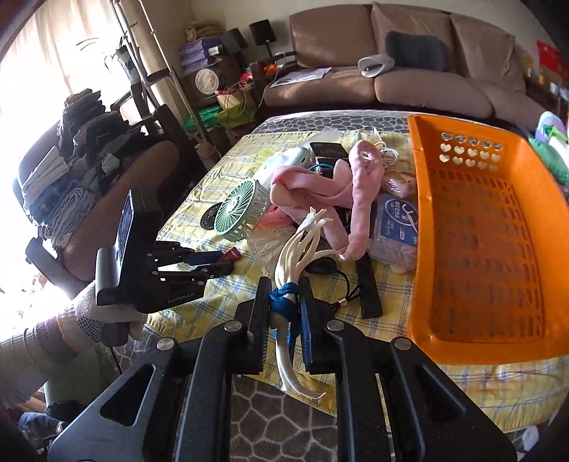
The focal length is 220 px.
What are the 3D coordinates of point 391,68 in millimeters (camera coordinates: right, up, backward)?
(567, 839, -814)

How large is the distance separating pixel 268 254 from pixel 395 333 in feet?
0.521

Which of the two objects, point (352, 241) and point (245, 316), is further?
point (352, 241)

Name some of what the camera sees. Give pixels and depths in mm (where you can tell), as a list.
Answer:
- orange basket (526,213)
- tube (232,253): 306 mm
- sofa (409,64): 859 mm

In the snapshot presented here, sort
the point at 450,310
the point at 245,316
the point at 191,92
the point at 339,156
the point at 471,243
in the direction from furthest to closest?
the point at 191,92 → the point at 339,156 → the point at 471,243 → the point at 450,310 → the point at 245,316

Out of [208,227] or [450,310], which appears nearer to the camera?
[450,310]

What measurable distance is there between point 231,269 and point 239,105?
1.303 meters

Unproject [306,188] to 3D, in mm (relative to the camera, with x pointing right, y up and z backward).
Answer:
(26, 44, -239)

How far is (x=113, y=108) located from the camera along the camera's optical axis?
937 mm

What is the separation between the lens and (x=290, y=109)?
42.21 inches

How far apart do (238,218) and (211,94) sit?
5.806 feet

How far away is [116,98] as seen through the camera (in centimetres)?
95.3

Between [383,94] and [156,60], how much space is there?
163.4 cm

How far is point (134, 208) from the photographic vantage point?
0.158 meters

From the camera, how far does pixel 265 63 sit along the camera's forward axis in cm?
101.7

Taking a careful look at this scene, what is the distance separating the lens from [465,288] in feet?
0.532

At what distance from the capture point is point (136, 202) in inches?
6.63

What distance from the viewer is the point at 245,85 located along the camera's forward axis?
48.35 inches
